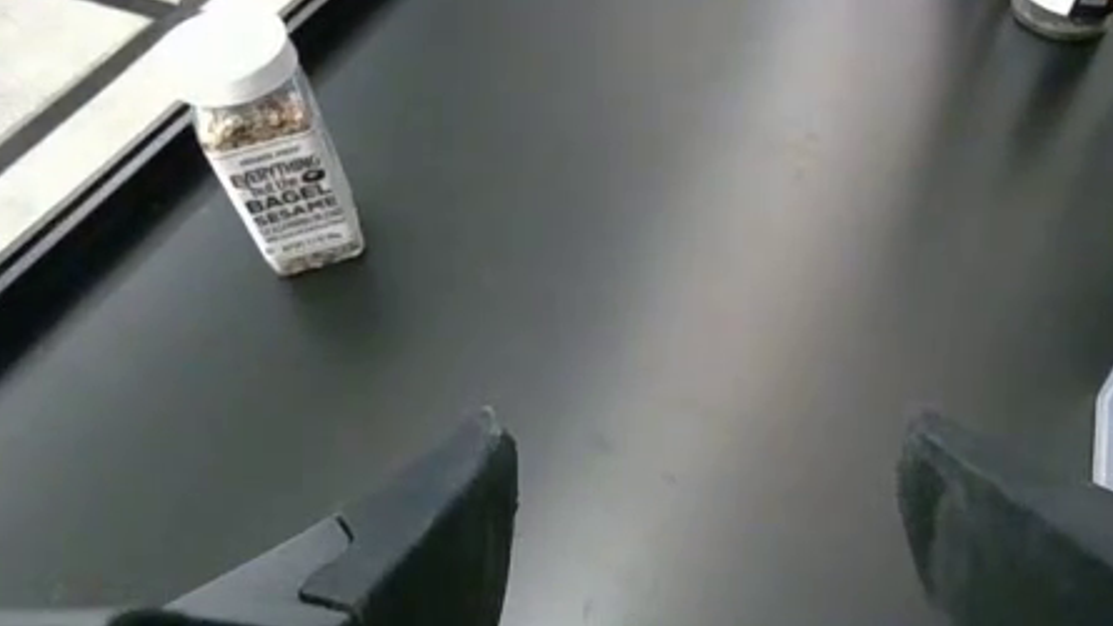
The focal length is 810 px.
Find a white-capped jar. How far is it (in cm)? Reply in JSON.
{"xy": [231, 51], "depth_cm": 29.6}
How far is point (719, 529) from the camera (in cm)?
29.5
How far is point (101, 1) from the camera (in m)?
2.08
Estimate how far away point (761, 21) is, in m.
0.48
